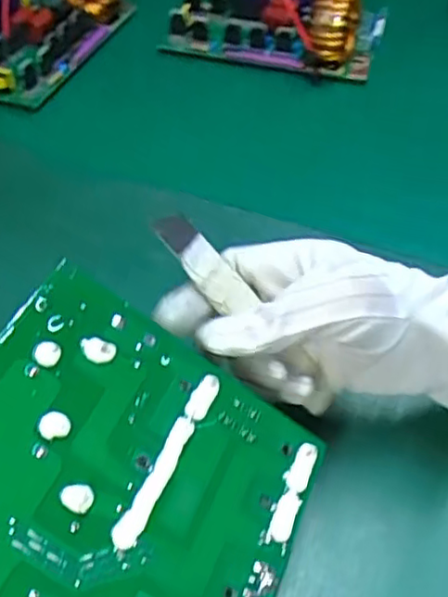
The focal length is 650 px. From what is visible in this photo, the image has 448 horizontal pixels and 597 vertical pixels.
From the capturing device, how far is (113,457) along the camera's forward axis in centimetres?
23.2

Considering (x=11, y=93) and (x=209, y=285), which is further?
(x=11, y=93)

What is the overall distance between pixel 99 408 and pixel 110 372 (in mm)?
16

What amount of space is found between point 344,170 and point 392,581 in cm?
53.2

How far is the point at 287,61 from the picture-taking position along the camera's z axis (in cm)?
60.4

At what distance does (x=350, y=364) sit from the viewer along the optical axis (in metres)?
0.318

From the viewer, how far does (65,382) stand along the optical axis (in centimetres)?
23.8

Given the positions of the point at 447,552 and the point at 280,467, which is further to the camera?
the point at 447,552

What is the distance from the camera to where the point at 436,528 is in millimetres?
325

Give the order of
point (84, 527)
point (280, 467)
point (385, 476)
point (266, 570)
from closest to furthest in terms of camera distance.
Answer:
point (84, 527)
point (266, 570)
point (280, 467)
point (385, 476)

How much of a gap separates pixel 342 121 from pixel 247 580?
0.533 metres

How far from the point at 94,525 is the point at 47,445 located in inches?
1.26

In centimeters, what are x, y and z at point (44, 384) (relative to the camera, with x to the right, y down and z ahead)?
(-6.6, 3.1, 23.3)

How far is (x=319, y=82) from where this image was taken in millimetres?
609

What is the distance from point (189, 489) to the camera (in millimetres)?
240

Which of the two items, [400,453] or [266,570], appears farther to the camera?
[400,453]

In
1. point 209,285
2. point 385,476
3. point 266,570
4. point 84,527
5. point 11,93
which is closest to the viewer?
point 84,527

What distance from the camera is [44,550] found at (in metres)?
0.204

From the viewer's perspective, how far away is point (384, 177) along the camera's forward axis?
76.6 centimetres

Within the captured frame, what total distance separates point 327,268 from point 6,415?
0.515 ft

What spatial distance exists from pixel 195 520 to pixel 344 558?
0.115 meters

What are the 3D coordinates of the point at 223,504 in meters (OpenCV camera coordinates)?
(0.000, 0.079, 0.244)

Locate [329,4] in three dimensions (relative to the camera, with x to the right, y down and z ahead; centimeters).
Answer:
(8.7, -24.2, 56.6)
